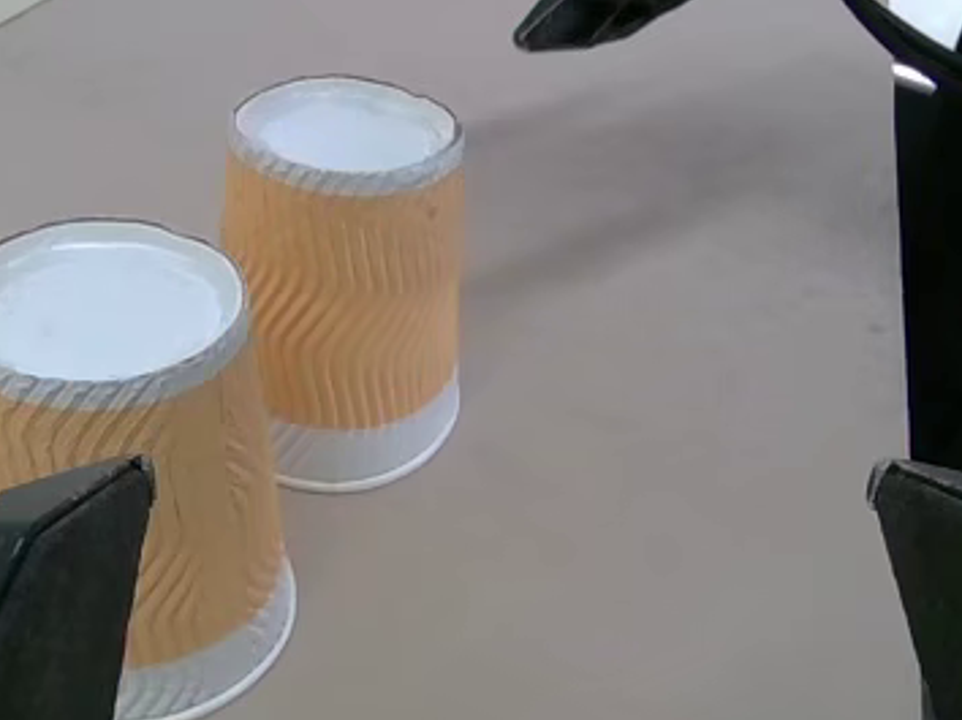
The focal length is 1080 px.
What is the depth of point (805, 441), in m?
0.311
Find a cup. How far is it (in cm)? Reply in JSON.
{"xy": [346, 167], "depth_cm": 23.6}
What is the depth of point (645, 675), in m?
0.244
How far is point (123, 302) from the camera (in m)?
0.197
